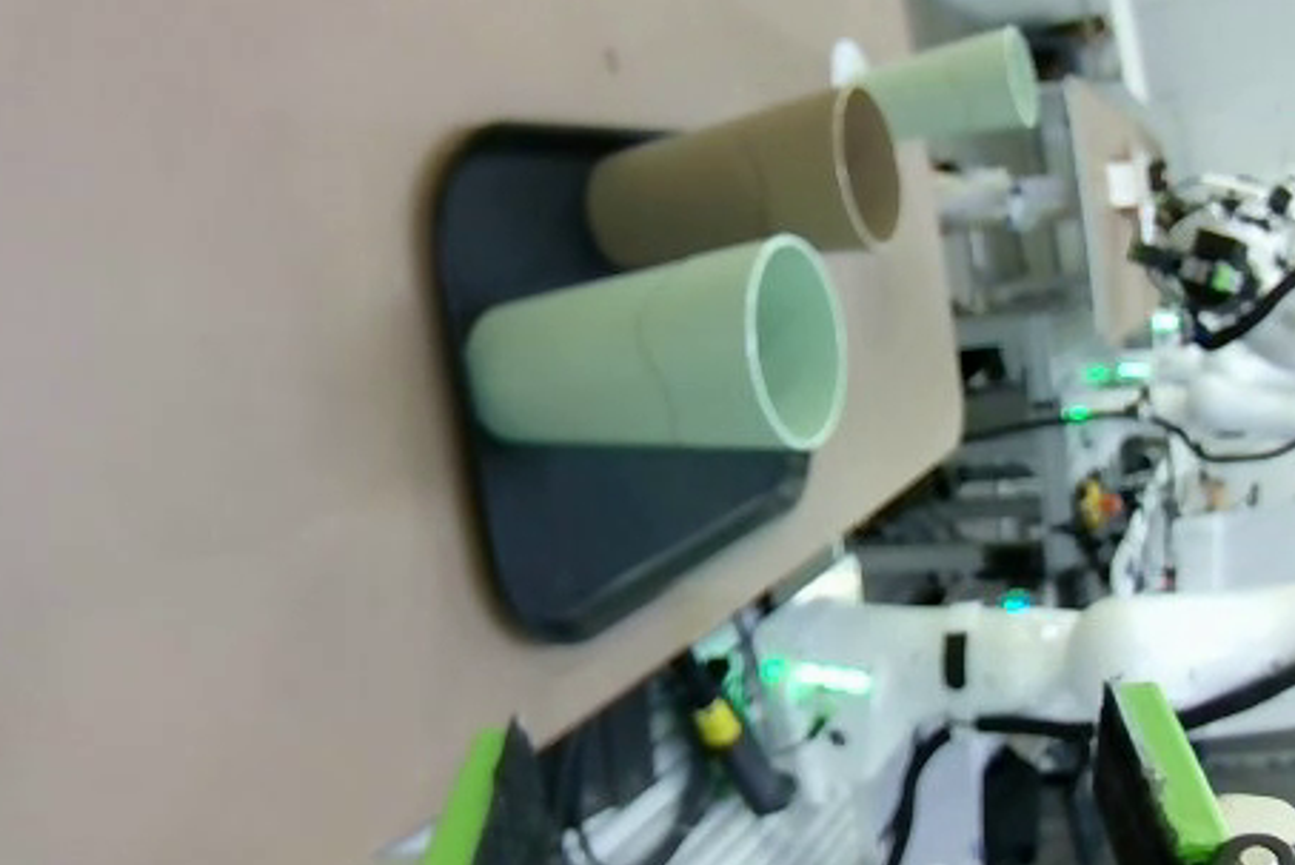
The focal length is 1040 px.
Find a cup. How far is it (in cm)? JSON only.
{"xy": [717, 349], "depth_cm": 38.9}
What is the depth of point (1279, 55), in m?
4.003
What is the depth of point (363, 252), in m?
0.429
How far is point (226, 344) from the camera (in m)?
0.364
